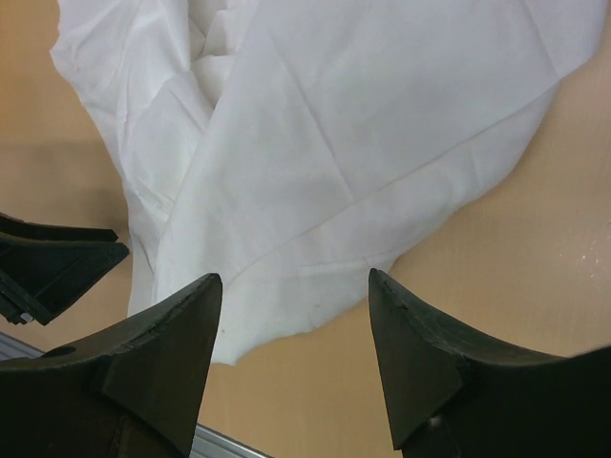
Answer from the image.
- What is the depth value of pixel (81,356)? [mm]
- 70mm.
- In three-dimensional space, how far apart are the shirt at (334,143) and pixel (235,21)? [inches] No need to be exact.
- 4in.
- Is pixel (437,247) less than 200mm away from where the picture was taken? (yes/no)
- No.
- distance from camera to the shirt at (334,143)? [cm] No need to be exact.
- 22cm.
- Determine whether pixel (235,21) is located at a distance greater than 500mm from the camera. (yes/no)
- No.
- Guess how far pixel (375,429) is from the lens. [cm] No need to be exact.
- 32cm.
